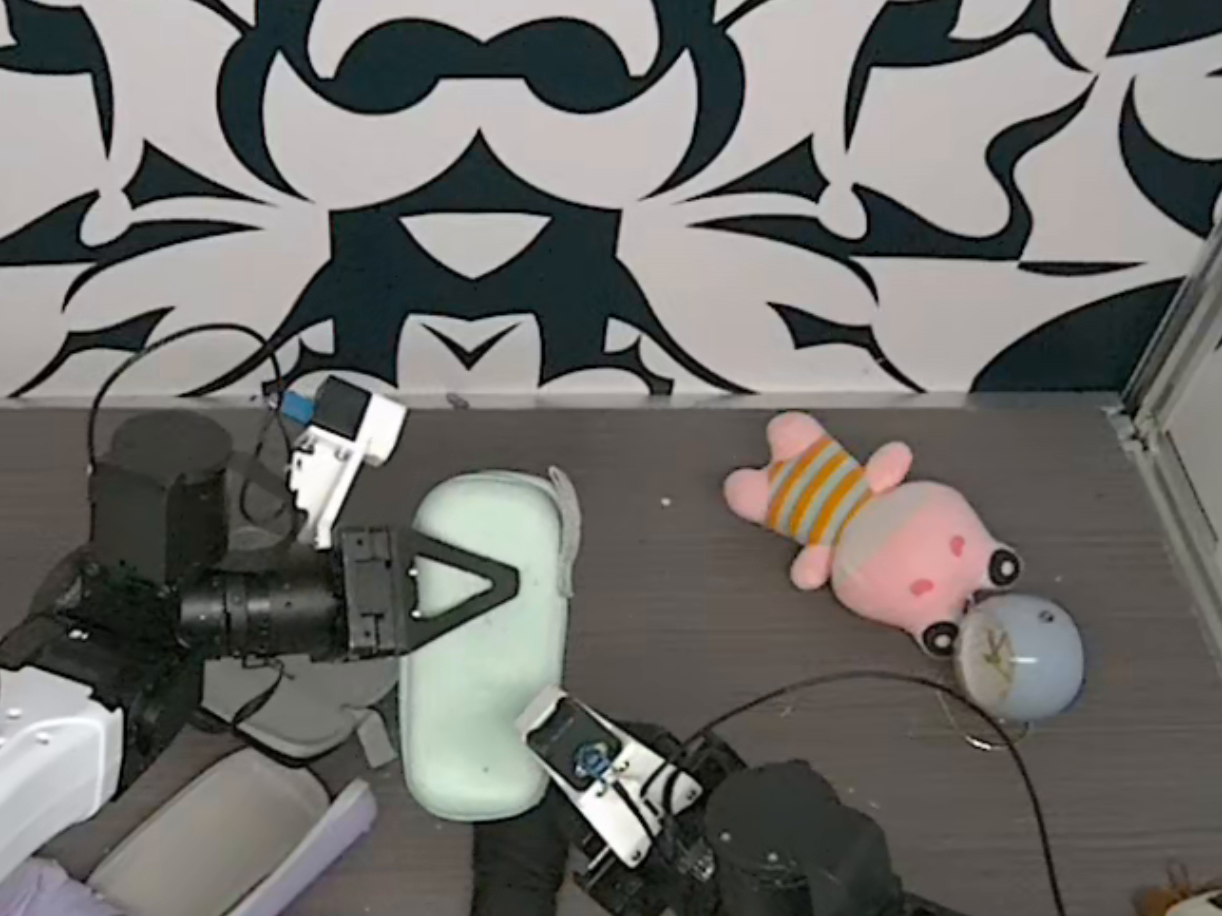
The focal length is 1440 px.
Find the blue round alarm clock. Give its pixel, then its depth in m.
(1021, 660), 0.973 m
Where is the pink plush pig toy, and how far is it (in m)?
(858, 525), 1.070 m
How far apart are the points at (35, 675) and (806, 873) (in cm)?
33.5
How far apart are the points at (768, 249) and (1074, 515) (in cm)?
34.7
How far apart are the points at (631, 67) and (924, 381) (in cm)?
42.7
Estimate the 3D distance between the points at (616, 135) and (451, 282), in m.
0.178
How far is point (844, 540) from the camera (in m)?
1.076
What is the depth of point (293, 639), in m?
0.721
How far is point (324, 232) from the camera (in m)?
1.144
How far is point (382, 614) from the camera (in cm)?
71.6
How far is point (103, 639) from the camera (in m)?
0.656
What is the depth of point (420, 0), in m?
0.993
